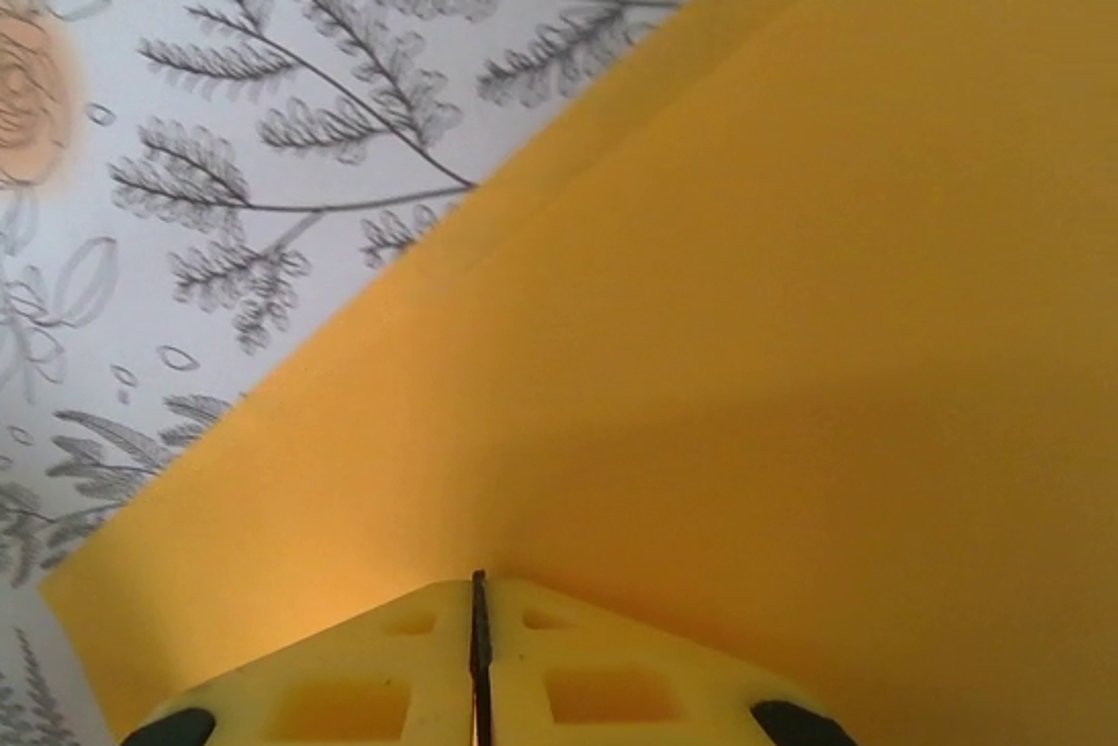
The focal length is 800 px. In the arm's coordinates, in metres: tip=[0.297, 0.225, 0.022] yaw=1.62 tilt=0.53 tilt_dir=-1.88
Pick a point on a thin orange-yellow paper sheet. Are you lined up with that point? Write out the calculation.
Thin orange-yellow paper sheet: pixel (753, 373)
Going straight down, the gripper lands at: (509, 579)
Offset right in the image ~ 0.028 m
Offset up in the image ~ 0.032 m
Image right, in the arm's axes = (cos(yaw), sin(yaw)) = (cos(1.62), sin(1.62)) = (-0.049, 0.999)
Image up, in the arm's axes = (-sin(yaw), cos(yaw)) = (-0.999, -0.049)
Move = offset right * image right + offset up * image up = 0.028 * (-0.049, 0.999) + 0.032 * (-0.999, -0.049) = (-0.033, 0.026) m
New position = tip + move = (0.297, 0.225) + (-0.033, 0.026) = (0.264, 0.251) m
Length of the move = sqrt((-0.033)**2 + 0.026**2) = 0.042 m
Lined up (within 0.02 m)? 0.042 >= 0.02, so no
